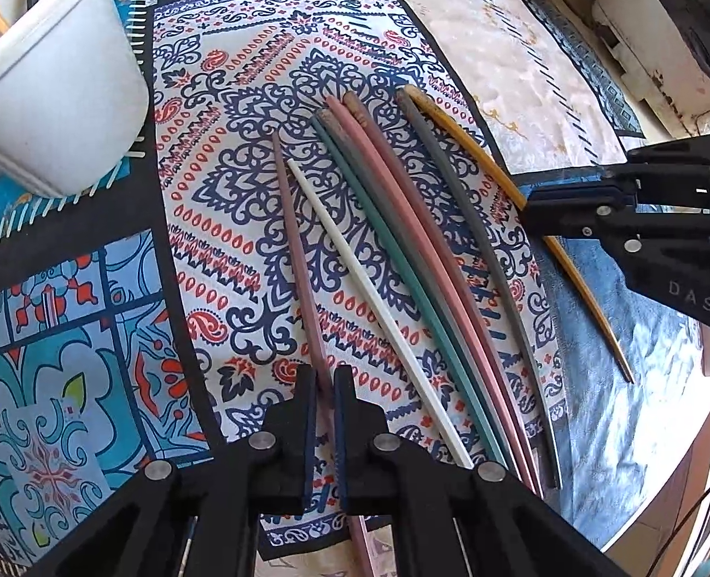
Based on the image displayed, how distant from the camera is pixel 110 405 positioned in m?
0.108

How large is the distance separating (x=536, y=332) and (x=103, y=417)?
20.9 cm

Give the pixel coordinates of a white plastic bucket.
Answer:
(47,86)

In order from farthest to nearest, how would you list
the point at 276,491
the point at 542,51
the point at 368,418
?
the point at 542,51, the point at 368,418, the point at 276,491

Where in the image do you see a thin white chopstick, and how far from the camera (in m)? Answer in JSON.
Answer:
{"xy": [370, 295], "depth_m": 0.137}

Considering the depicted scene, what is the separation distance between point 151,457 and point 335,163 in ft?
0.501

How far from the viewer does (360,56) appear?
0.160 meters

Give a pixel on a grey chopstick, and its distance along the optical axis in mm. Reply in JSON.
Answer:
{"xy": [473, 224], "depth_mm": 153}

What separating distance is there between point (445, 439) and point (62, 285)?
187 millimetres

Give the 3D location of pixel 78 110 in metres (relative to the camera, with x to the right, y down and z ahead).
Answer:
(-0.101, -0.068, 0.080)

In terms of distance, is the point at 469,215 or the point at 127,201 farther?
the point at 469,215

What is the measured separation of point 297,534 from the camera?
116 mm

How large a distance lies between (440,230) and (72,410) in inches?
7.31

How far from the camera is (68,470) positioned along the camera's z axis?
9.6cm

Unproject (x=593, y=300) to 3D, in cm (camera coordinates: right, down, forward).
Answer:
(14.4, 0.7, 16.5)

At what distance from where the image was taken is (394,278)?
0.142 m

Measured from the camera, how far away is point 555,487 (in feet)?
0.481

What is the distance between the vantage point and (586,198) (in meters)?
0.125

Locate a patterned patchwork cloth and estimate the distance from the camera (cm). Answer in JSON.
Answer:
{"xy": [238, 245], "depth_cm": 13.0}

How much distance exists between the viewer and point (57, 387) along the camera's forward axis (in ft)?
0.336

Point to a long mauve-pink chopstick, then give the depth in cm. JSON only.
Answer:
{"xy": [295, 245], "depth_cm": 13.3}

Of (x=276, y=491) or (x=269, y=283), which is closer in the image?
(x=276, y=491)
